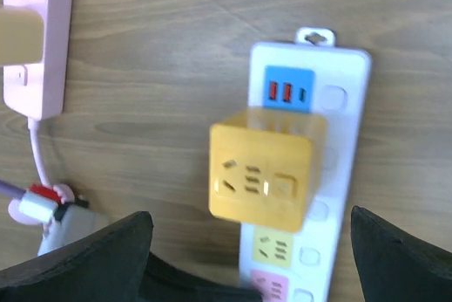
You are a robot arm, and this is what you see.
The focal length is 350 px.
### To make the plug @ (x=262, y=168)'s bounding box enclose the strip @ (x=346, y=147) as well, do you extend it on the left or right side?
right

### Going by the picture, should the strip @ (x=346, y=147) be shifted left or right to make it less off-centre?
left

